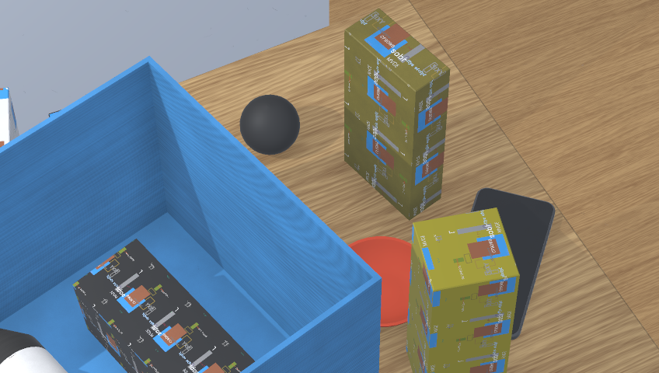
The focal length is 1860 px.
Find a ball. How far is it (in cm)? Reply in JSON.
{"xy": [270, 124], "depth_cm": 175.4}
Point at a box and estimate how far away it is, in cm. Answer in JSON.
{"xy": [395, 113], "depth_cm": 165.1}
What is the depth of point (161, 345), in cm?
157.2
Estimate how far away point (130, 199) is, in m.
1.70
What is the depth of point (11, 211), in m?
1.58
